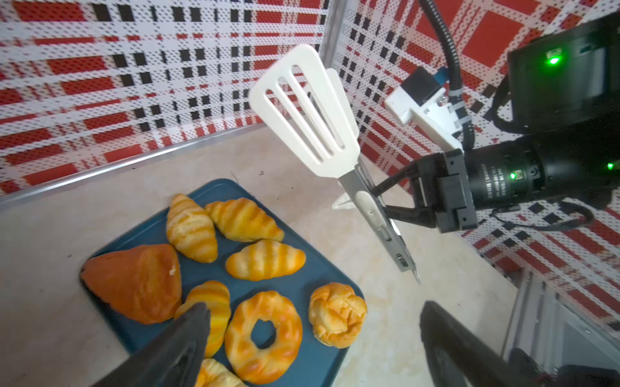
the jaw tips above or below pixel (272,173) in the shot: below
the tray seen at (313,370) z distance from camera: 0.315 meters
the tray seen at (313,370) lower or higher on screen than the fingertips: lower
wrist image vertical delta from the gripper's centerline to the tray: 0.270 meters down
